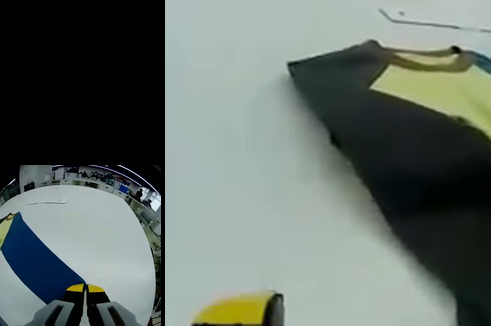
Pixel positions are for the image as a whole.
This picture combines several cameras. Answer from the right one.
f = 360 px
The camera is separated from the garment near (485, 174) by 20.6 centimetres.
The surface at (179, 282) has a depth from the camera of 16.4 centimetres.
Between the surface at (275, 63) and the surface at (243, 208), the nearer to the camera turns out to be the surface at (243, 208).
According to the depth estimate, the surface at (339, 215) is 21.0 centimetres from the camera.
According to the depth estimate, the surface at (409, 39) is 42.9 centimetres from the camera.
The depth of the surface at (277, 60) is 33.7 centimetres.
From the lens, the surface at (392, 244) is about 19.9 centimetres away.
